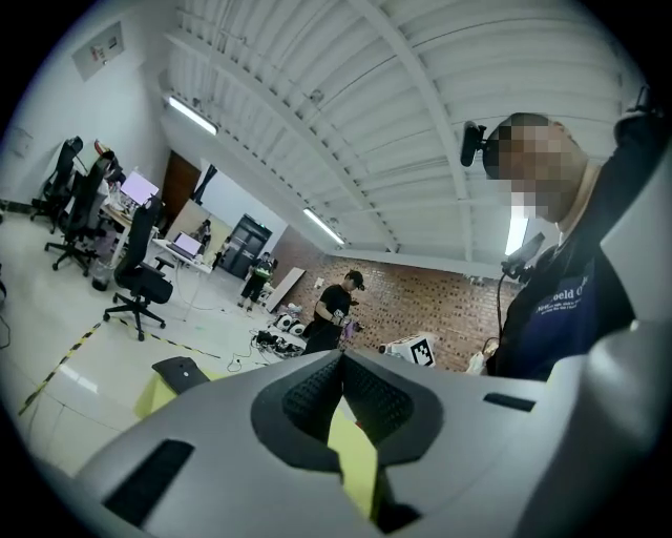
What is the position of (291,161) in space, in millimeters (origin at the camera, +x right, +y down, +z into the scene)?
(-846, -1937, 2426)

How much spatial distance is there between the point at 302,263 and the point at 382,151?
4.783m

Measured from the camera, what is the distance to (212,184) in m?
5.101

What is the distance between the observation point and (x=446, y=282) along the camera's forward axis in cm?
239.4

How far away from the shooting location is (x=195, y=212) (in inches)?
155.00

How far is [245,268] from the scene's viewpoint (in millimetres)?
7755

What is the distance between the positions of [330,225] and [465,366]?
400.0cm

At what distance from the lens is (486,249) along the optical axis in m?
2.029

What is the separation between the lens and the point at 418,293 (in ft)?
8.666

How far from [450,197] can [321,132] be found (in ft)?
6.170

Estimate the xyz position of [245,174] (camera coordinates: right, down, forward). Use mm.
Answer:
(-2123, -2161, 2962)

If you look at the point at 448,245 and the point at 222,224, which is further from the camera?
the point at 222,224

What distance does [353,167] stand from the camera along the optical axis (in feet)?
6.748

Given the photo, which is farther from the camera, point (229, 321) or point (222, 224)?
point (222, 224)

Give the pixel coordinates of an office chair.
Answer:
(142, 276)

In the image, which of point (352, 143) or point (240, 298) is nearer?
point (352, 143)

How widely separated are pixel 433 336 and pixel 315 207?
11.524 ft

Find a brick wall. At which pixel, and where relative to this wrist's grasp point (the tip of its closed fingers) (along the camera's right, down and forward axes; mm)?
(420, 298), offset (1416, 448, 2465)

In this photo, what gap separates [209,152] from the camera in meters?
2.441
